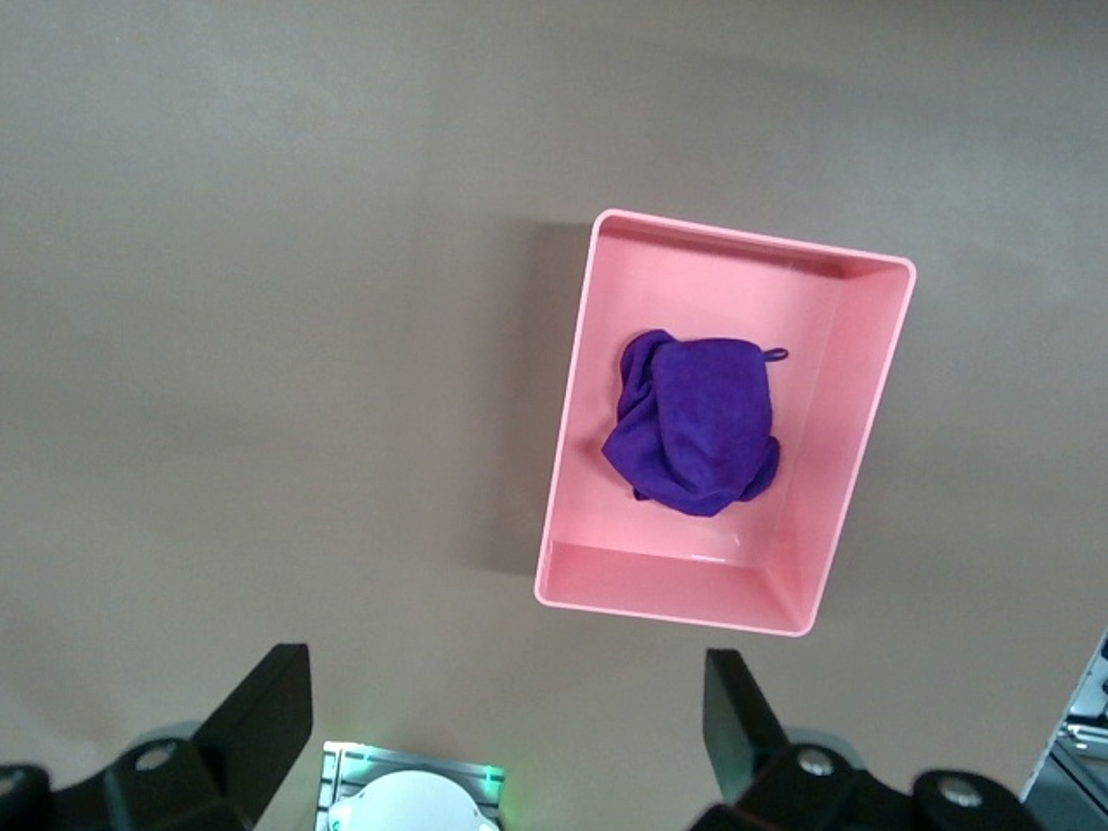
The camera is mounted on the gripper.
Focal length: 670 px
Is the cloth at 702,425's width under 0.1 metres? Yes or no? no
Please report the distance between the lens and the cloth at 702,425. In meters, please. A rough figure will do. approx. 0.58 metres
